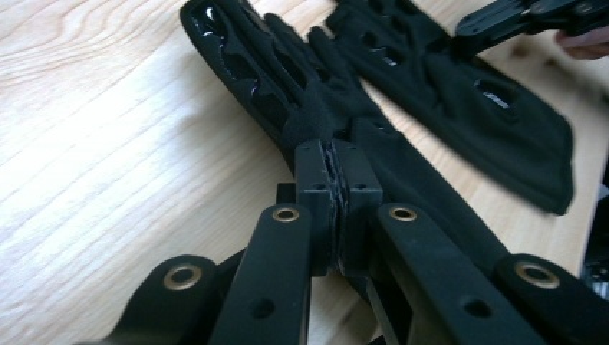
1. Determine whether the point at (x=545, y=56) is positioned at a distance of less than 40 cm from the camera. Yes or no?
Yes
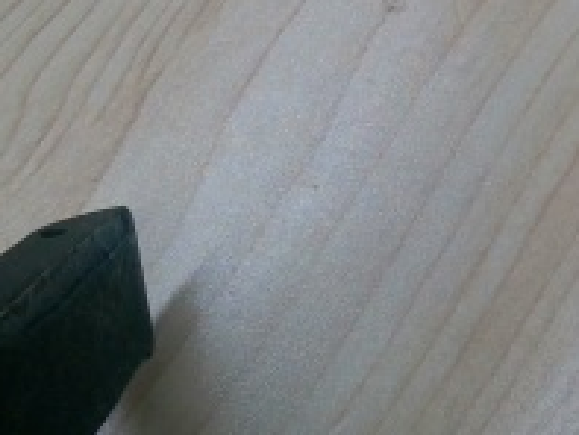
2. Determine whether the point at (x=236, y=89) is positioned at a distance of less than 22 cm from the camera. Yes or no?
Yes
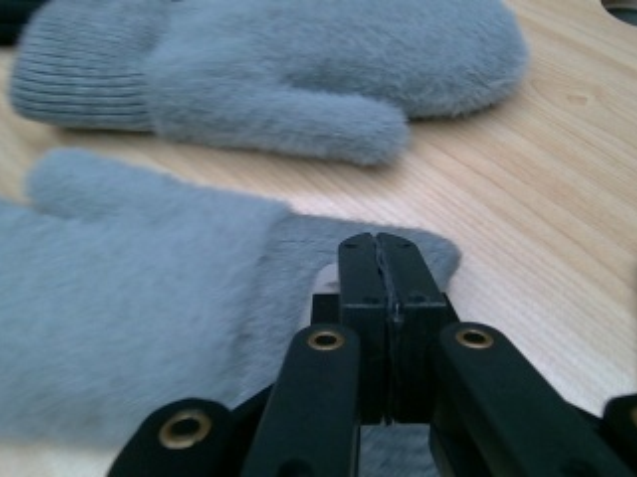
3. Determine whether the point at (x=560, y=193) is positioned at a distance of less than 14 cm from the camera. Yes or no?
No
